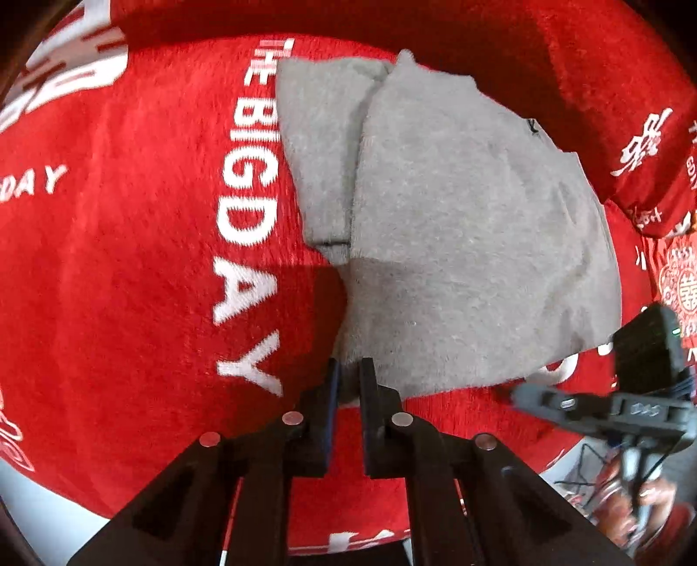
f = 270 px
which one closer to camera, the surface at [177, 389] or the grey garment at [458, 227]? surface at [177, 389]
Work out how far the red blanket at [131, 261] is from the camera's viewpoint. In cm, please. 12.1
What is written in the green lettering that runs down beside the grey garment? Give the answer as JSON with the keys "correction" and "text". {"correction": "The lettering is white, not green.", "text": "THE BIG DAY"}
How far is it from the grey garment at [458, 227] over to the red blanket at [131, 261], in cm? 20.1
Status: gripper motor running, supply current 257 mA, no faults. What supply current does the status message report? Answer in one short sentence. The reported supply current is 257 mA.
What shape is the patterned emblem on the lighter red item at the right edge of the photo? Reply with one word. Round
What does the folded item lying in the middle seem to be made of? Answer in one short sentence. It seems to be made of soft knit fabric.
